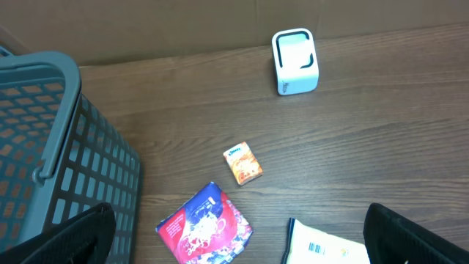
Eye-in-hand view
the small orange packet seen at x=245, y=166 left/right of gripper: right
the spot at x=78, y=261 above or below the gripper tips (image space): below
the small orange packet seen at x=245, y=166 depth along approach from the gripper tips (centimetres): 32.2
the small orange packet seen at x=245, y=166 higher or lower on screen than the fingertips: higher
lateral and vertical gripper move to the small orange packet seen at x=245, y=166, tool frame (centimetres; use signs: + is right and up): 1.9, -19.4
